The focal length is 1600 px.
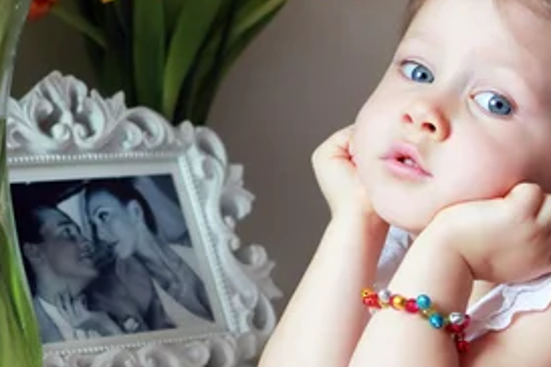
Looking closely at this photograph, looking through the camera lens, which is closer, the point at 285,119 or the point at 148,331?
the point at 148,331

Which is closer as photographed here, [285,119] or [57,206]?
[57,206]

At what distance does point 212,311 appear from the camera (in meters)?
1.13

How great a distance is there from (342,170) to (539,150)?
141 millimetres

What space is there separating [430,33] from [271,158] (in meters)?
0.38

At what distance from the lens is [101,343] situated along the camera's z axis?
107cm

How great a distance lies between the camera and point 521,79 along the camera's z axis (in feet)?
3.17

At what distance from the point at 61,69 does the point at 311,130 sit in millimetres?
228

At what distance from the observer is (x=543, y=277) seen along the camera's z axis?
0.96 metres

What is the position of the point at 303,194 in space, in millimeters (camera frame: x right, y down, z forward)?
(24, 10, 1386)

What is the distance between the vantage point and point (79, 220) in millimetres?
1102

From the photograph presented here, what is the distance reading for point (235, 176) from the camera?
117cm

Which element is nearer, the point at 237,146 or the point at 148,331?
the point at 148,331

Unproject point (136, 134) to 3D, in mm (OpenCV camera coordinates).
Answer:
(-98, -35, 1125)

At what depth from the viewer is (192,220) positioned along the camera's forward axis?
1149 millimetres

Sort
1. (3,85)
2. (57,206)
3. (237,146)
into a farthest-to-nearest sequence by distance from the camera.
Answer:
1. (237,146)
2. (57,206)
3. (3,85)

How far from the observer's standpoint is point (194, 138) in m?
1.16

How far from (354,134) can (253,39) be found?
0.93 feet

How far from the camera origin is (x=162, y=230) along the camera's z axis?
114 cm

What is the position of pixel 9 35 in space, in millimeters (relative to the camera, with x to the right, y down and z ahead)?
(-147, -82, 886)

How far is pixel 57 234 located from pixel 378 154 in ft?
0.79

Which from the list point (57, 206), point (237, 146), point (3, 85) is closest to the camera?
point (3, 85)

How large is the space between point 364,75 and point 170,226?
1.04 feet
